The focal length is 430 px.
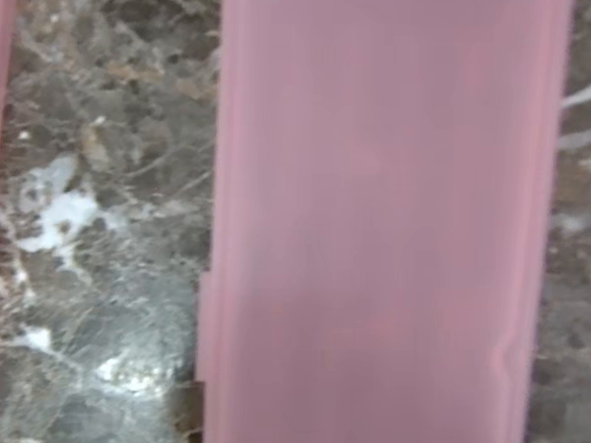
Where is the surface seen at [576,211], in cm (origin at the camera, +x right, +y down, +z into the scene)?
(7.1, -0.2, 11.0)

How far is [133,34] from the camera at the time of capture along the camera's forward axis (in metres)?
0.119

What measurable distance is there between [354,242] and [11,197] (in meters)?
0.098

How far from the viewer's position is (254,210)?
0.116m

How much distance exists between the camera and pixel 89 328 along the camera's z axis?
0.394 ft

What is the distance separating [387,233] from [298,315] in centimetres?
3.1

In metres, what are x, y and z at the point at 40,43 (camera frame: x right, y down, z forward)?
(-0.071, -0.045, 0.121)

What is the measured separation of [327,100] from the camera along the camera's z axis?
115mm

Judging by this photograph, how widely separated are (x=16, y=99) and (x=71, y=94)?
17 millimetres

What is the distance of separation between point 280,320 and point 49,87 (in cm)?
8.8

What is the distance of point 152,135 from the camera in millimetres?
118

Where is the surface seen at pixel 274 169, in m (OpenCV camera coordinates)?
(-0.006, -0.013, 0.116)

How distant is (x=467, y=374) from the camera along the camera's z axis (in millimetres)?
111

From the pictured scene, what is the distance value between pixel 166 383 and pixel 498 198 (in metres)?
0.102

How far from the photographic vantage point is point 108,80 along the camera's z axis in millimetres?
119

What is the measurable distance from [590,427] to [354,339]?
0.214ft

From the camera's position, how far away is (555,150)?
0.363 feet

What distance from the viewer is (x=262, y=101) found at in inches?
4.57
